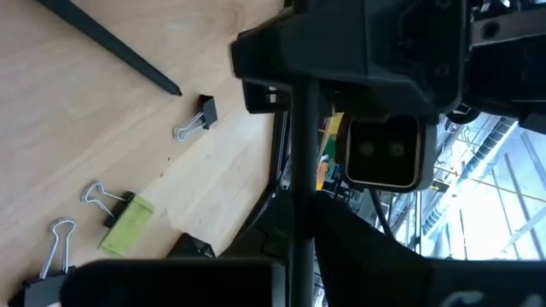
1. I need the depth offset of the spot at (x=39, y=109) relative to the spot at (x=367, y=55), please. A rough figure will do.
Along the optical axis, the spot at (x=39, y=109) is offset behind the spot at (x=367, y=55) by 0.06 m.
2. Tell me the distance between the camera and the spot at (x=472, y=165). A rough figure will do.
The spot at (x=472, y=165) has a depth from the camera of 3.76 m.
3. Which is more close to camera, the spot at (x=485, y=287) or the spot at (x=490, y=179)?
Between the spot at (x=490, y=179) and the spot at (x=485, y=287), the nearer to the camera turns out to be the spot at (x=485, y=287).
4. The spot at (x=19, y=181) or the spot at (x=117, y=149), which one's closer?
Looking at the spot at (x=117, y=149) and the spot at (x=19, y=181), the camera sits closer to the spot at (x=19, y=181).
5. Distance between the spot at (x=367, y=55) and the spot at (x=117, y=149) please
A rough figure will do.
The segment joining the spot at (x=367, y=55) and the spot at (x=117, y=149) has a length of 0.19 m.
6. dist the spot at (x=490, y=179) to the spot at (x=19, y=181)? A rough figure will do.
Between the spot at (x=490, y=179) and the spot at (x=19, y=181), the distance is 4.59 m.
